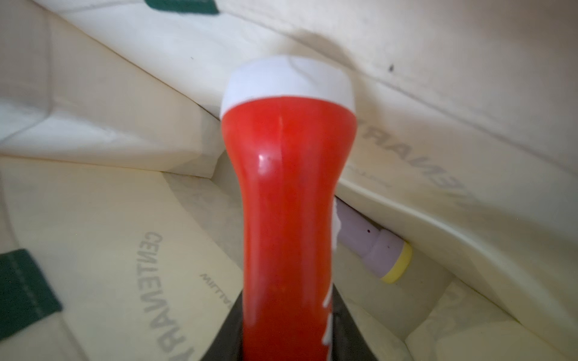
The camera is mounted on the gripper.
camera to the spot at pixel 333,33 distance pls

Estimated at 6.3 centimeters.

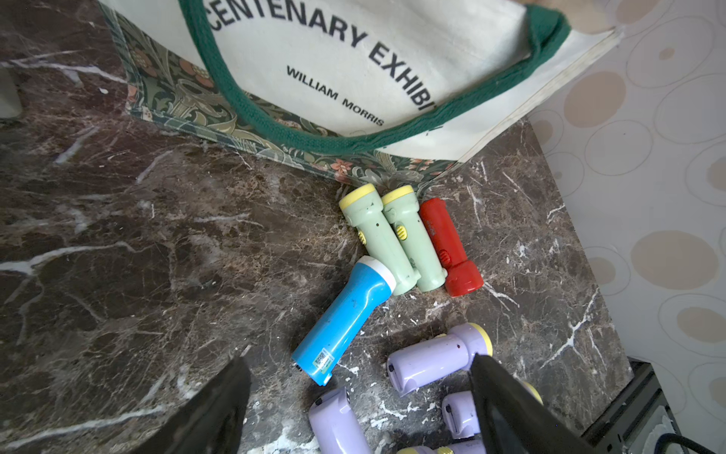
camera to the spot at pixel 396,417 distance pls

Estimated at 26.6 centimeters.

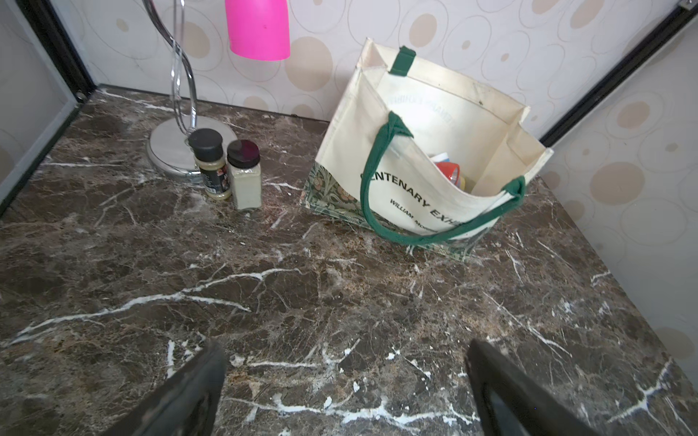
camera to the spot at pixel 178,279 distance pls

Estimated at 32.5 centimeters.

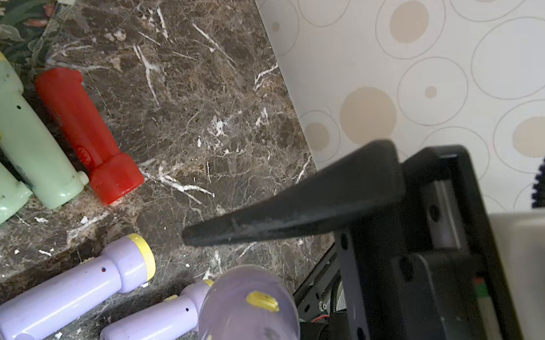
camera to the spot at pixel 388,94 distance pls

Estimated at 61.9 centimeters.

